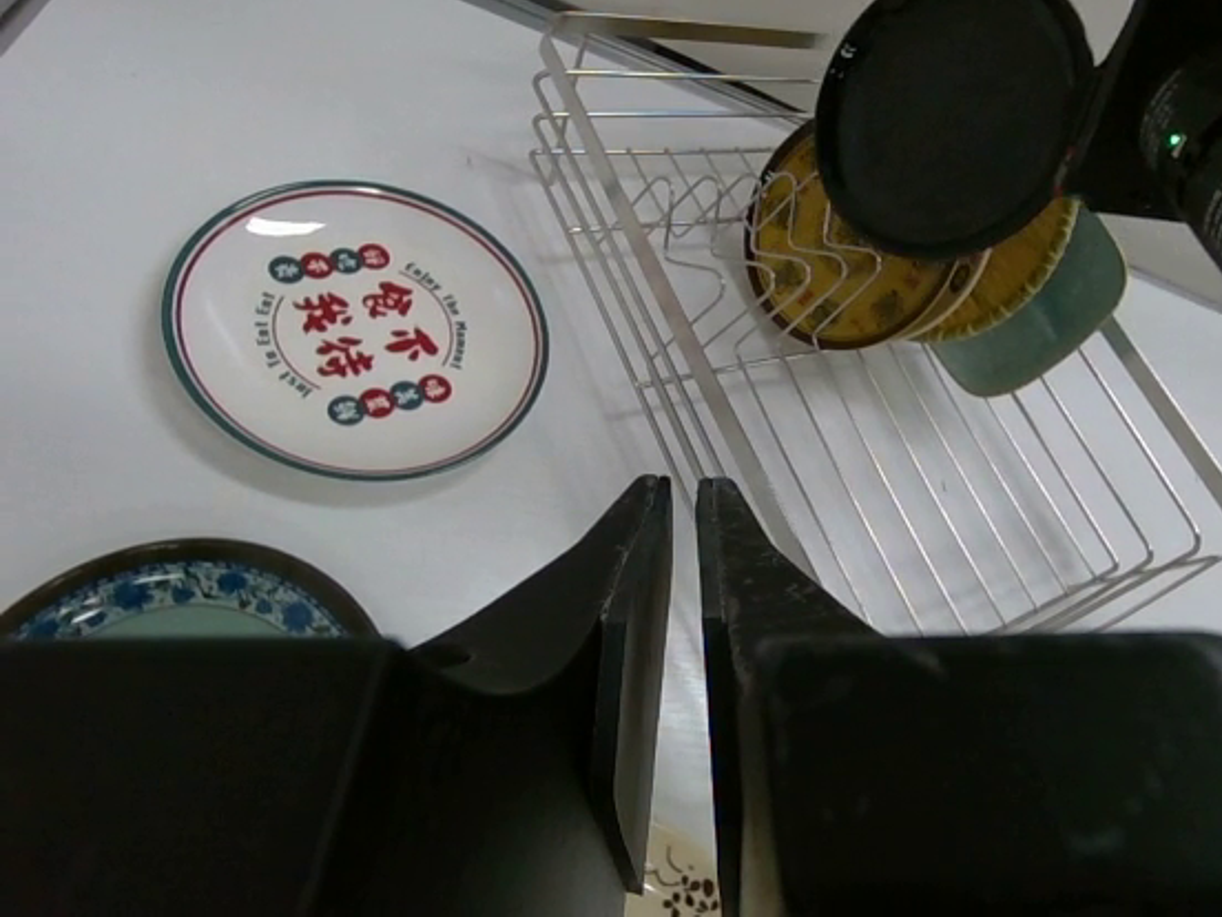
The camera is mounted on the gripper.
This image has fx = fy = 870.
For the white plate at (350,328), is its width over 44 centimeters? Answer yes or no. No
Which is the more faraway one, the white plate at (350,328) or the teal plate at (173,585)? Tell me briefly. Probably the white plate.
